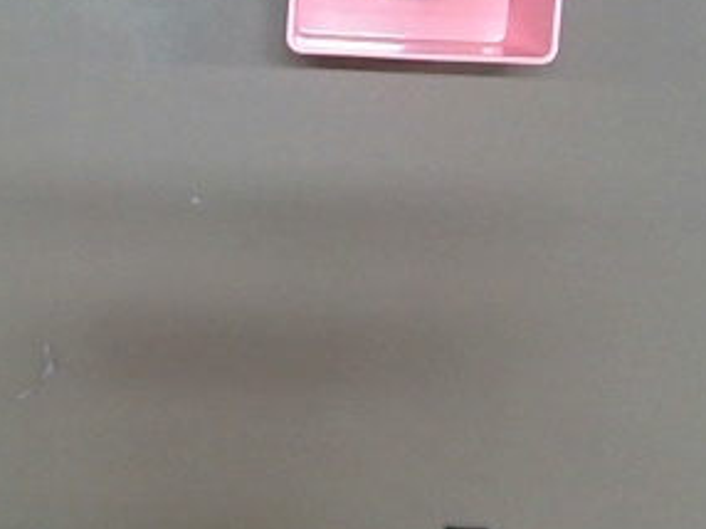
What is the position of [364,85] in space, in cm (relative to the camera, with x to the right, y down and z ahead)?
(0.6, -10.9, 57.8)

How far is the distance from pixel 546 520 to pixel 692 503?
97 millimetres

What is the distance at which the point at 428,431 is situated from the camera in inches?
25.06

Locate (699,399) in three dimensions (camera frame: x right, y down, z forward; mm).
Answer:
(222, 86, 655)

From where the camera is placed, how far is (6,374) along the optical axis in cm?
59.1

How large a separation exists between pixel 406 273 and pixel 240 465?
0.165 meters

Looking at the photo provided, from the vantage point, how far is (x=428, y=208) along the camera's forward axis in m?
0.602

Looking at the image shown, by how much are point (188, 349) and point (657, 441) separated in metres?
0.312

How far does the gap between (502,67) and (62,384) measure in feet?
1.106

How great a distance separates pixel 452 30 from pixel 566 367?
8.93 inches

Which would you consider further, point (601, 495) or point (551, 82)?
point (601, 495)

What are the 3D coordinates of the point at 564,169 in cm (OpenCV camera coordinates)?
(12.8, -6.0, 60.7)

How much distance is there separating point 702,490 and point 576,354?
0.131 meters

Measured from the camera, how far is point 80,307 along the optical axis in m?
0.587

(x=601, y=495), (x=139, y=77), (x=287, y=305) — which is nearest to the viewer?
(x=139, y=77)

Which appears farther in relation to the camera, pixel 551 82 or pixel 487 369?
pixel 487 369

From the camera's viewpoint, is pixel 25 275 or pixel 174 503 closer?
pixel 25 275

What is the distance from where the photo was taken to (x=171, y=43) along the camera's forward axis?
55.7cm

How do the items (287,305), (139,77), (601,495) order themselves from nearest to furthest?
(139,77) → (287,305) → (601,495)

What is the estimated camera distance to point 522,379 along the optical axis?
0.636 m

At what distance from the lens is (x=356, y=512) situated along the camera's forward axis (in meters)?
0.644

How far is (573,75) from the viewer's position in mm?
594

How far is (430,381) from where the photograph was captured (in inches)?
24.75
